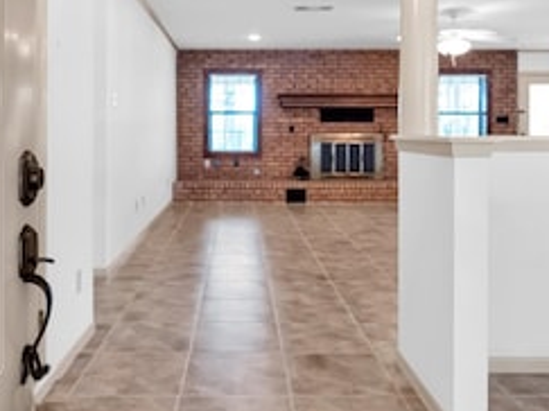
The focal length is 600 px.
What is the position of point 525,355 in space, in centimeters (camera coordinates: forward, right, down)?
(284, 112, 65)

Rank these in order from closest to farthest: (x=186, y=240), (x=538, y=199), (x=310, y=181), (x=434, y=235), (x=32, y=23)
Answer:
(x=32, y=23) < (x=434, y=235) < (x=538, y=199) < (x=186, y=240) < (x=310, y=181)

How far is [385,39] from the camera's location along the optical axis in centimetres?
814

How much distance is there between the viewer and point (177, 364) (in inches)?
113

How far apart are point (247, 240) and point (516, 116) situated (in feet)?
18.5

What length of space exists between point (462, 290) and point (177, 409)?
1.18 meters

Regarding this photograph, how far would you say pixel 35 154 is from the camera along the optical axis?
0.94 meters

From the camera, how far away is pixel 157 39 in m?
6.96

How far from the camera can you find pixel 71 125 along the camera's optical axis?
9.15 ft

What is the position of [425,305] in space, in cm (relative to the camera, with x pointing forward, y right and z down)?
(245, 59, 37)

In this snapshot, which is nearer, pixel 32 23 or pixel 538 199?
pixel 32 23

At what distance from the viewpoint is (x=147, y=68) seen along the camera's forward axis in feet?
20.8

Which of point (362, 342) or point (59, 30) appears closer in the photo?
point (59, 30)

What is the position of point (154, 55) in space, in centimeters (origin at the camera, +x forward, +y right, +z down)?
(684, -142, -180)

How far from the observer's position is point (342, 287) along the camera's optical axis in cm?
431

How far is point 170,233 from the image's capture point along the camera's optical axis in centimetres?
629

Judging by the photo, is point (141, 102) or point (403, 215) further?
point (141, 102)

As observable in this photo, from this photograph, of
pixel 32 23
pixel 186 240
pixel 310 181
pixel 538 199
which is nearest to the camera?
pixel 32 23

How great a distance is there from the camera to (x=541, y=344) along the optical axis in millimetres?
2835

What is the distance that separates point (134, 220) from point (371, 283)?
7.54ft

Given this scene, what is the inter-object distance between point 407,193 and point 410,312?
0.51 m

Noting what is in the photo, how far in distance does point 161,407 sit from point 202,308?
1331 millimetres

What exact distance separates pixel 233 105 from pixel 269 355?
671cm
